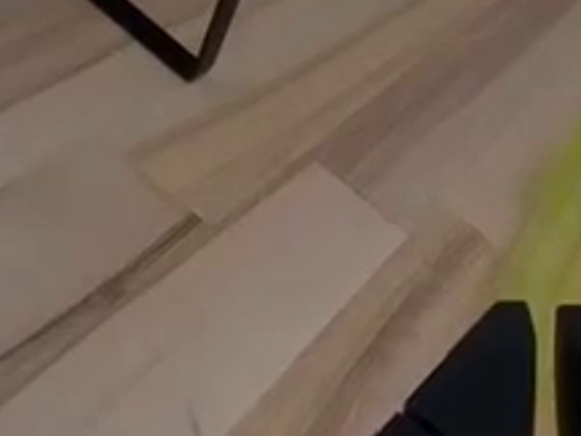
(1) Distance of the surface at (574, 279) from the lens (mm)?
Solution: approximately 312 millimeters
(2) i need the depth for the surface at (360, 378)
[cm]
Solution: approximately 26.1 centimeters
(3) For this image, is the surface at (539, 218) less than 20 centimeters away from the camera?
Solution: no
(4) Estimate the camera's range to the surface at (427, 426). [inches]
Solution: approximately 2.8 inches
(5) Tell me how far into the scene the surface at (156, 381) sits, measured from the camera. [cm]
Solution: approximately 24.1 centimeters
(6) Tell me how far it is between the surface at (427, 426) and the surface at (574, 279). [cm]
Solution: approximately 25.9 centimeters
